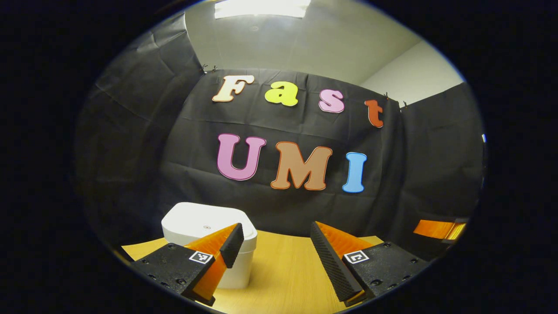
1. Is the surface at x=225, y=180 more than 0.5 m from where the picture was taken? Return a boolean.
True
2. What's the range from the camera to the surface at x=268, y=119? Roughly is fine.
~0.79 m.
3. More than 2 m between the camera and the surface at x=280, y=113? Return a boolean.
False
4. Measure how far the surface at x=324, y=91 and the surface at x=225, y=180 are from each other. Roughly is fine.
~0.93 m.
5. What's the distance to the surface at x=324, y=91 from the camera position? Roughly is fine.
~0.83 m.
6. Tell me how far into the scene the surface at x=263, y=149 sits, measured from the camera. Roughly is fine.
~0.76 m.
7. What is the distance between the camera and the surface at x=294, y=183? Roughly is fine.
~0.74 m.
